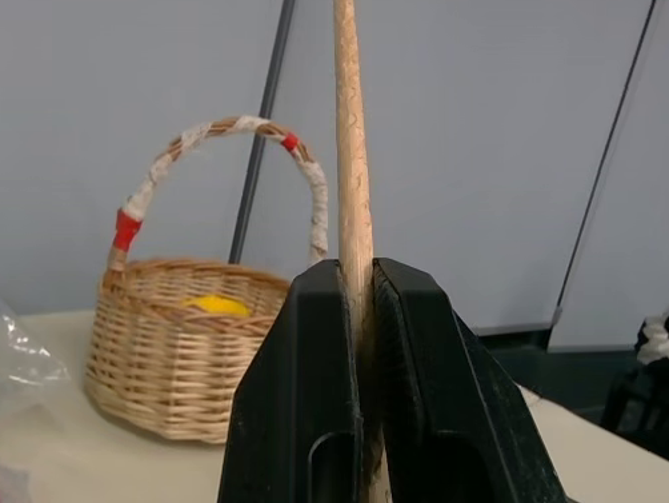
Q1. Quick one: depth of the stick at (349,116)?
A1. roughly 105 millimeters

Q2. From the camera's point of view, how much farther is the point at (137,400) than the point at (453,335)?
A2. roughly 313 millimeters

Q3. How much extra depth does the point at (175,331) have over the point at (319,342)?
A3. roughly 312 millimeters

Q4. Checking: how far is the stick at (349,116) from the point at (175,331)?
A4. roughly 309 millimeters

